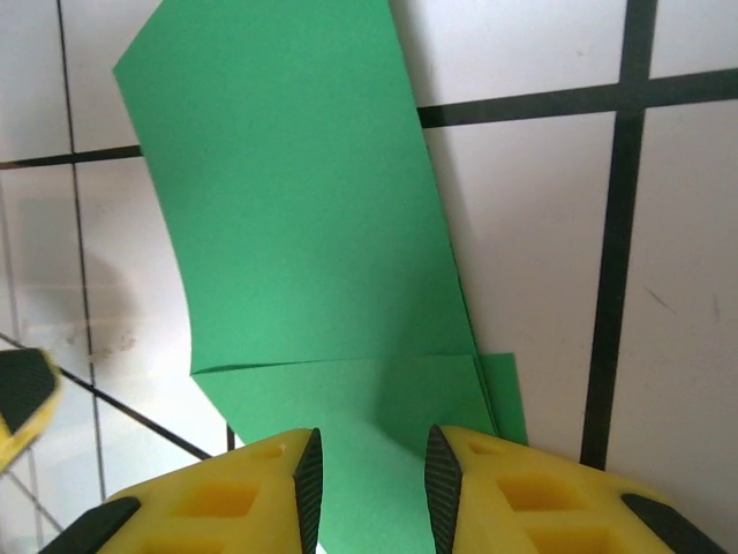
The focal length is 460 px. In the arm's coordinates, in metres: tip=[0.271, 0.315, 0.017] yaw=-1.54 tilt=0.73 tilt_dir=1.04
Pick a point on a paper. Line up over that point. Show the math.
Paper: pixel (311, 231)
Spot straight below the gripper: (399, 436)
Gap right in the image ≈ -0.023 m
Gap up in the image ≈ 0.045 m
Image right, in the arm's axes = (cos(yaw), sin(yaw)) = (cos(-1.54), sin(-1.54)) = (0.031, -1.000)
Image up, in the arm's axes = (-sin(yaw), cos(yaw)) = (1.000, 0.031)
Move = gap right × image right + gap up × image up = -0.023 × (0.031, -1.000) + 0.045 × (1.000, 0.031) = (0.044, 0.024) m
Goal = tip + move = (0.271, 0.315) + (0.044, 0.024) = (0.315, 0.339) m
Length of the move = √(0.044² + 0.024²) = 0.050 m
Lined up before the move (within 0.02 m)? 0.050 ≥ 0.02, so no
